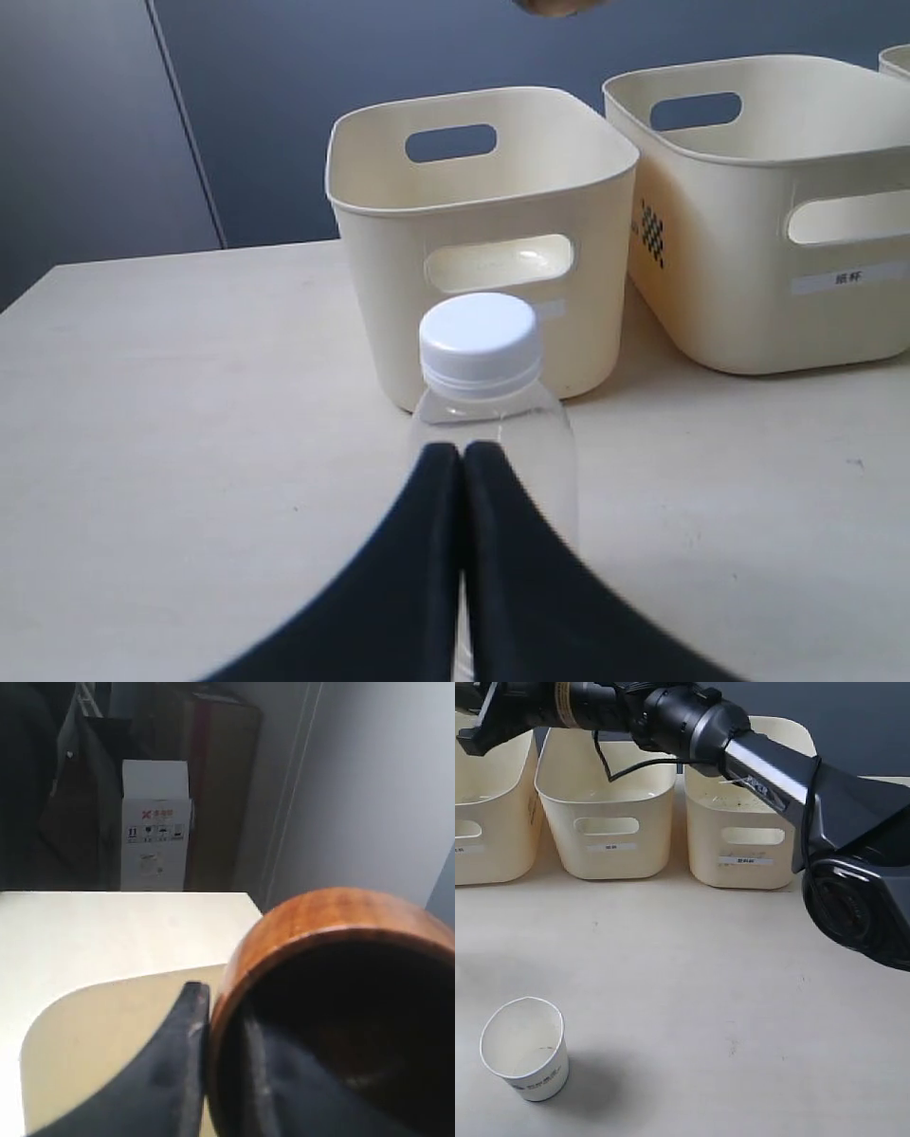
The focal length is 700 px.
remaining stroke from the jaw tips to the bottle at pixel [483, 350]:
0.095m
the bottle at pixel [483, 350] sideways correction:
right by 0.008m
